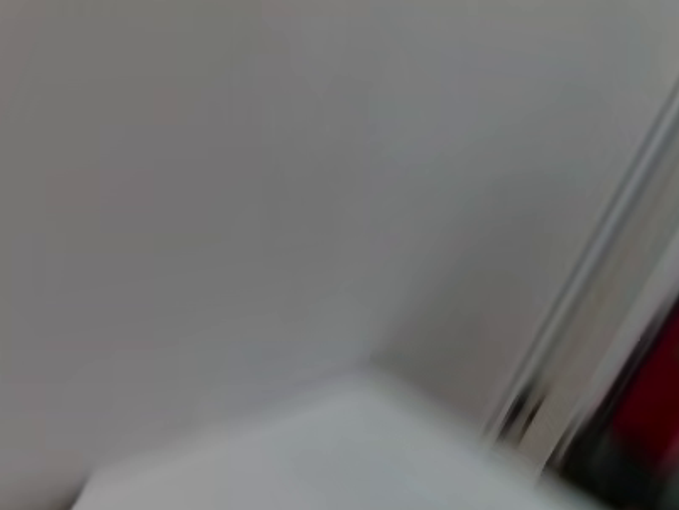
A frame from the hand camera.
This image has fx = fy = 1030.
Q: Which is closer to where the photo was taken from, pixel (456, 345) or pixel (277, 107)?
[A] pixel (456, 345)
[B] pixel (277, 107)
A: B
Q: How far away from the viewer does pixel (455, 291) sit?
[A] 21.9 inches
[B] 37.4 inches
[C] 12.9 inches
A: B
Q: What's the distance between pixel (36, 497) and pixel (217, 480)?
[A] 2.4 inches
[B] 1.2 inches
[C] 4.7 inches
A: C
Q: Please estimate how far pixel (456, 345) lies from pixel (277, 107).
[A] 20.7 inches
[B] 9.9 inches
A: A
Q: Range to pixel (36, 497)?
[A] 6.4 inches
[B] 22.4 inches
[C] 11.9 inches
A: B
